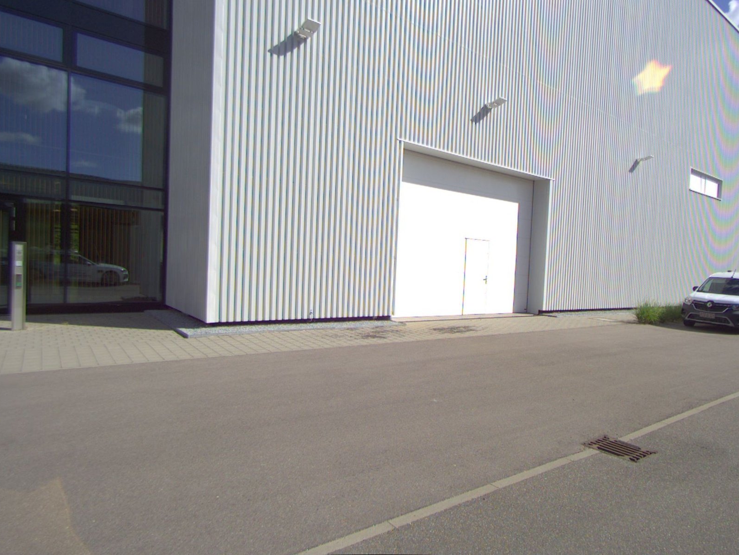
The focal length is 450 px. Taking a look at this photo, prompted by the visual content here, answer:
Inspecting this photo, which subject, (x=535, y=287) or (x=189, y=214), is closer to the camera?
(x=189, y=214)

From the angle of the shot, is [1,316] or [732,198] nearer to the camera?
[1,316]

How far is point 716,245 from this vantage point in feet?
80.6

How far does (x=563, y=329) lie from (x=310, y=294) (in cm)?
641

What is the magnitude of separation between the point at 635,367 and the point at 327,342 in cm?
533

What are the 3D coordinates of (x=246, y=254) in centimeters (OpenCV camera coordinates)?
(-248, -45, 928)

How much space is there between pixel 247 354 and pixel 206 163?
387cm

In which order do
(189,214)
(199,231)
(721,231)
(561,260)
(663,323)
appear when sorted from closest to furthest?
(199,231) → (189,214) → (663,323) → (561,260) → (721,231)

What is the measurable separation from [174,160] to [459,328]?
7.83 meters

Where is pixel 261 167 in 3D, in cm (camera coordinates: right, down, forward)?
(-222, -216, 940)

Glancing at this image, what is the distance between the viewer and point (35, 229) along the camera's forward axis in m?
10.4

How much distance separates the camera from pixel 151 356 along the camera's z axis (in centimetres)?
649

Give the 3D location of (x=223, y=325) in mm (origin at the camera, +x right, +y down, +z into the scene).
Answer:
(-2828, 887, 8874)

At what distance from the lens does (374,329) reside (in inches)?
384

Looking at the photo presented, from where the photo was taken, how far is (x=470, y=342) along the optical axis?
8990mm

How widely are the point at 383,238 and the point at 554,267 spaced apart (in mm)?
7487

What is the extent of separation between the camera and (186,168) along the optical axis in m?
10.1

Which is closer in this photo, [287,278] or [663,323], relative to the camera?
[287,278]

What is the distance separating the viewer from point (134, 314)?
34.6 ft

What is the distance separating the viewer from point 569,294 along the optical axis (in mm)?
16230

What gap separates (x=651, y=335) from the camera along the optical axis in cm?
1126

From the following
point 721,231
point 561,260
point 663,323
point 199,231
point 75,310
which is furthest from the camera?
point 721,231

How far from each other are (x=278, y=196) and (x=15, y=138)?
5.96 m
